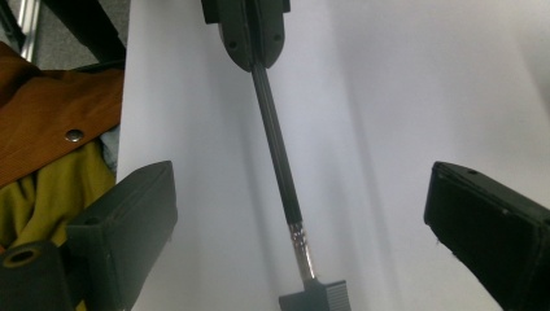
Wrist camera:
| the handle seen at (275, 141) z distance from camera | 10.6 cm |
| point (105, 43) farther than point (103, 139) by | 14.9 cm |
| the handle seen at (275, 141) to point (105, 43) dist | 44.9 cm |
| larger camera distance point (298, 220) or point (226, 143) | Point (226, 143) |
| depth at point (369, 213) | 17.3 cm |
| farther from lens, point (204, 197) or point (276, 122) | Point (204, 197) |
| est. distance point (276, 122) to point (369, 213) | 9.9 cm |
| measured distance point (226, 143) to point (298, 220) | 10.5 cm |
